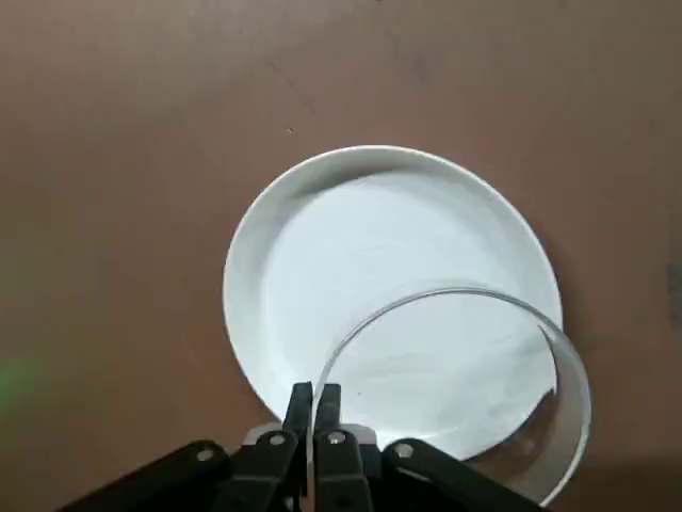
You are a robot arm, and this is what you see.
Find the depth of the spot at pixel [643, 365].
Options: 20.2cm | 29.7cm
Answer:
20.2cm
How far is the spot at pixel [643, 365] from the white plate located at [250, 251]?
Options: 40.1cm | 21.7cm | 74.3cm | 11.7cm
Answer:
21.7cm
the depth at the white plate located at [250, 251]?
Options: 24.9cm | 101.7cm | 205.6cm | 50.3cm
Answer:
24.9cm
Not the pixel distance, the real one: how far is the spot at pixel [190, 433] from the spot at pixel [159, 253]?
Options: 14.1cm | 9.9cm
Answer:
14.1cm
